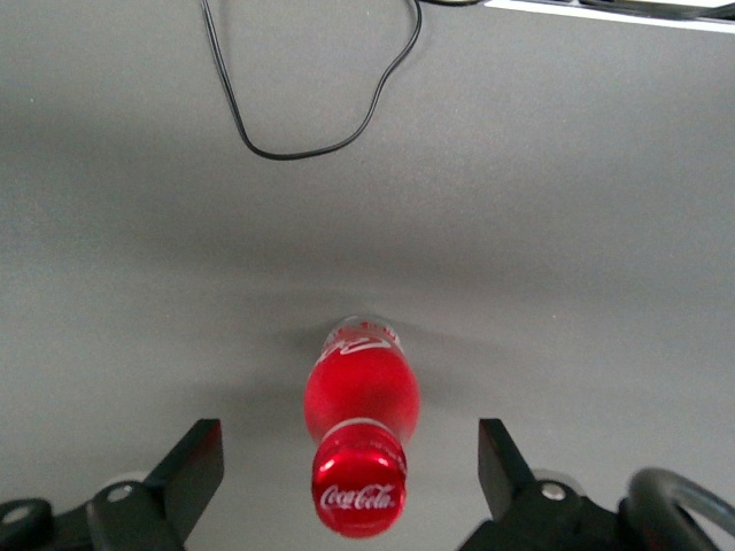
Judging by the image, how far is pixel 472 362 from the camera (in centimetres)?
30.2

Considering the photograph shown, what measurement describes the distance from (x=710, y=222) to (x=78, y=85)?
1.432 ft

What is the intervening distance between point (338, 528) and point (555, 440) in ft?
0.776

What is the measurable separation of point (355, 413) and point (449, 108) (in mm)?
221

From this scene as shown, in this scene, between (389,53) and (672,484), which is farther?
(389,53)

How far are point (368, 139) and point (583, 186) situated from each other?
5.92 inches

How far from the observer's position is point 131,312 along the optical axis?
0.293 metres

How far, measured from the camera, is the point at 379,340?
210 mm

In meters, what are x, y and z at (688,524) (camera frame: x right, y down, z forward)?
(0.061, 0.048, 0.085)

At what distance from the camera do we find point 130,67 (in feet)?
0.944

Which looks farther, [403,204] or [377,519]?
[403,204]

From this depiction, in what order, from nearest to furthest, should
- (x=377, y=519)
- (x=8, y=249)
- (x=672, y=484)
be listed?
(x=377, y=519) → (x=672, y=484) → (x=8, y=249)

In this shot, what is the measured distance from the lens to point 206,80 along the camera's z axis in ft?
0.950

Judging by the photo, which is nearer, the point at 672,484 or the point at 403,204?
the point at 672,484

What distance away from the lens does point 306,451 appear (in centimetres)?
30.0

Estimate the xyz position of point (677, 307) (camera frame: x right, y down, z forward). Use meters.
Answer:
(0.212, 0.022, 0.306)

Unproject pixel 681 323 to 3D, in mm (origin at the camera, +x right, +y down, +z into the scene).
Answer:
(216, 33, 306)

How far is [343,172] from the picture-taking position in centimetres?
29.5

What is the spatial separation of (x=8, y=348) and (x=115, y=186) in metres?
0.129

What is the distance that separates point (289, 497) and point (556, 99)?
32.6cm

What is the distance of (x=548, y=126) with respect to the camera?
0.298 meters

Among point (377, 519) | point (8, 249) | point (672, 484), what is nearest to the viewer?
point (377, 519)

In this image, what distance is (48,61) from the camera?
0.286m
